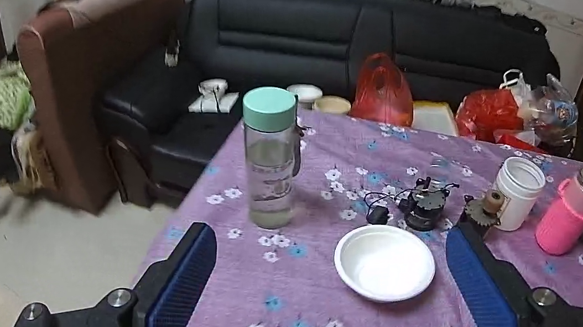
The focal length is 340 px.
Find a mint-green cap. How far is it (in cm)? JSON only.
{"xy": [269, 110], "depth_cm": 39.0}
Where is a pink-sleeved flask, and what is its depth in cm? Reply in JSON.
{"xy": [576, 212], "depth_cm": 42.8}
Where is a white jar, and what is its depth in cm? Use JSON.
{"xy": [518, 193], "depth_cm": 48.4}
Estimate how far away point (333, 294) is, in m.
0.42
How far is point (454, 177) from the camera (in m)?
0.63
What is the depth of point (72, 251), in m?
1.10
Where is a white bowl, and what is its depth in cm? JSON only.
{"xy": [384, 262], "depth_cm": 46.0}
